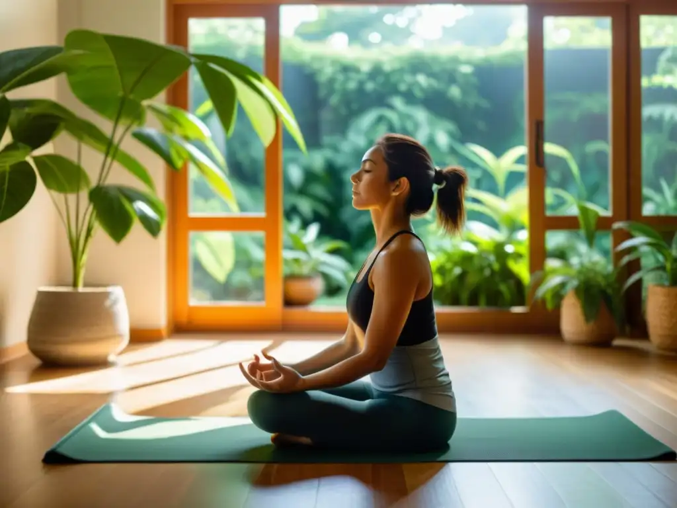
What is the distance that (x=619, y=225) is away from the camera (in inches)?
169

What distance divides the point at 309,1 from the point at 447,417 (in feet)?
10.5

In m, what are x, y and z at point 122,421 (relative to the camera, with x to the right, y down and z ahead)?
(-0.66, 0.51, 2.44)

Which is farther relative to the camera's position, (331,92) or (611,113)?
(331,92)

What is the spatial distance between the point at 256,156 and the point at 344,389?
9.36 ft

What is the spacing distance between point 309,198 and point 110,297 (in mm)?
3579

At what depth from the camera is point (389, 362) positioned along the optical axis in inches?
81.4

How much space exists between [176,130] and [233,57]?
3.57 feet

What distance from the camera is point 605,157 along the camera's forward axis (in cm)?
471

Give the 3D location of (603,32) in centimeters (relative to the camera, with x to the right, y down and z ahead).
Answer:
(156, -130, 467)

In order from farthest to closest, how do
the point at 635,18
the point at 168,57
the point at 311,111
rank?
1. the point at 311,111
2. the point at 635,18
3. the point at 168,57

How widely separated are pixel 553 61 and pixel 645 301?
1.52m

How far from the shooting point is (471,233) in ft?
17.4

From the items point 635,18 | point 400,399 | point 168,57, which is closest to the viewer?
point 400,399

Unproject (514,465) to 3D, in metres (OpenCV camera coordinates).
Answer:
(0.44, 0.53, 1.99)

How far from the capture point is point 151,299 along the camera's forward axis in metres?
4.42

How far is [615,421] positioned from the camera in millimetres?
2457

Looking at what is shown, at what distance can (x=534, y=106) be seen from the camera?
15.4 ft

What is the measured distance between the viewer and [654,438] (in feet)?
7.35

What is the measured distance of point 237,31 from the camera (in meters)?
4.71

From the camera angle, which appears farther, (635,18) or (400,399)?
(635,18)

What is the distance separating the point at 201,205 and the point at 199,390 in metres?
1.93

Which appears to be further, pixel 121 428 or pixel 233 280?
pixel 233 280
